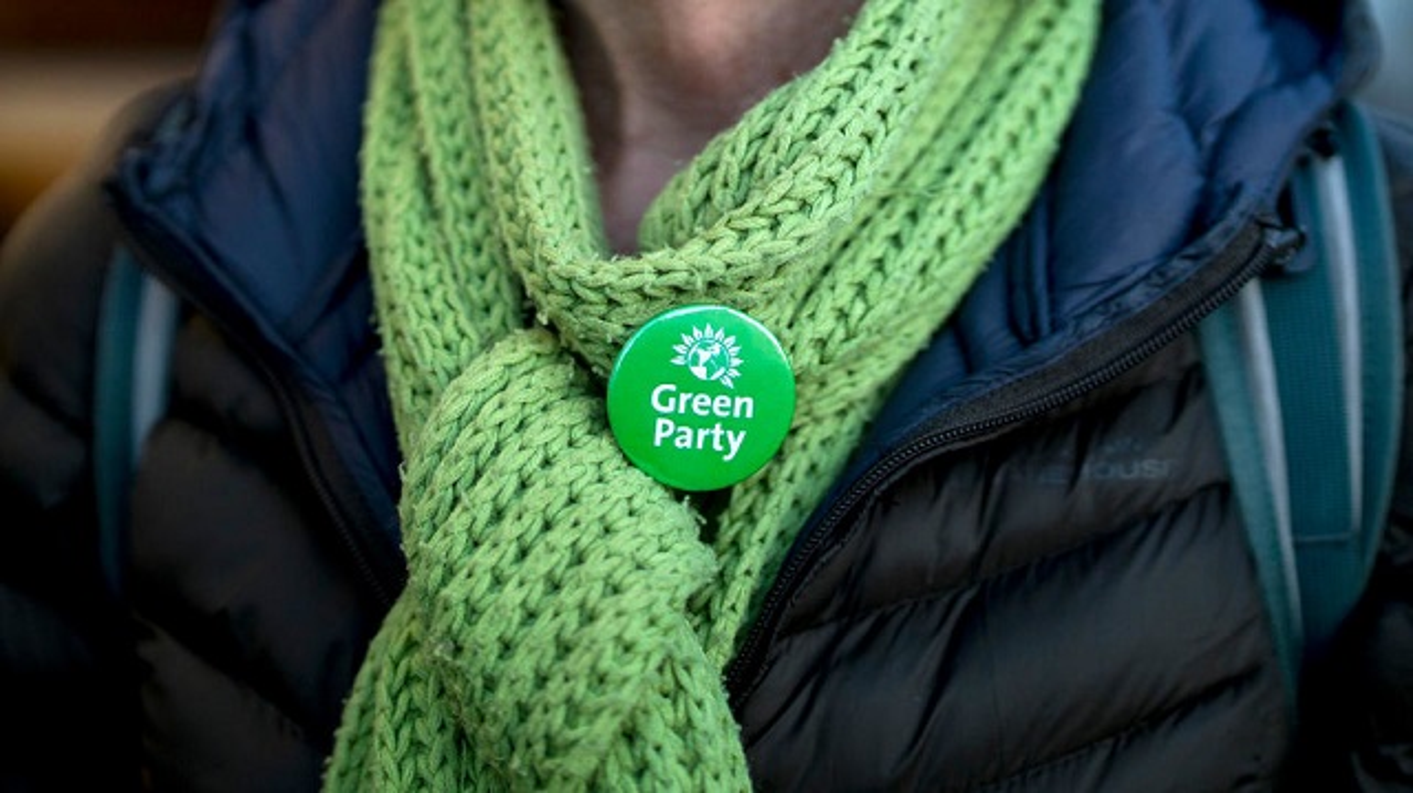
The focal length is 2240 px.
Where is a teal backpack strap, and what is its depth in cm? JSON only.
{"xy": [1314, 394], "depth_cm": 67.4}
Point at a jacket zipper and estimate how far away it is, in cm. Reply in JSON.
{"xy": [1018, 409], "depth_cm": 65.7}
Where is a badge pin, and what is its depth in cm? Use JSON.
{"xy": [700, 396], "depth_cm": 66.3}
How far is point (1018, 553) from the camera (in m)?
0.671
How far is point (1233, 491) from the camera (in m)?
0.677
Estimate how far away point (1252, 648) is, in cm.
67.2
